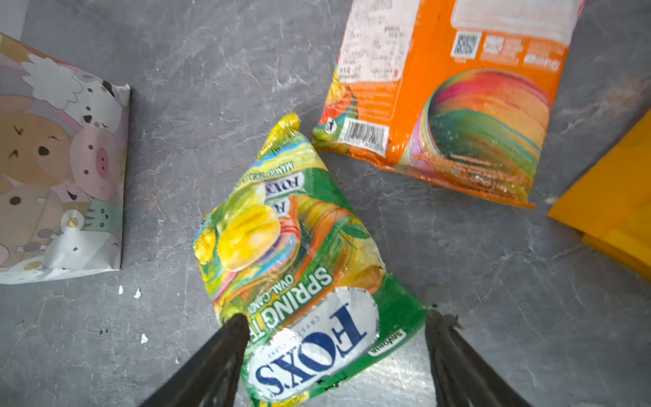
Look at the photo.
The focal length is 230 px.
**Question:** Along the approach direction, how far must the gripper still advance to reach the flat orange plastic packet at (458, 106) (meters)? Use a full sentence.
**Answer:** In the pointing direction, the distance still to close between the jaws and the flat orange plastic packet at (458, 106) is 0.066 meters.

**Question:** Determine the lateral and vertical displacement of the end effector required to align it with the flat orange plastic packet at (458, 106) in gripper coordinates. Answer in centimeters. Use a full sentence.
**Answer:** The alignment correction needed for the flat orange plastic packet at (458, 106) in the gripper's frame is 6.7 centimeters to the right and 7.2 centimeters up.

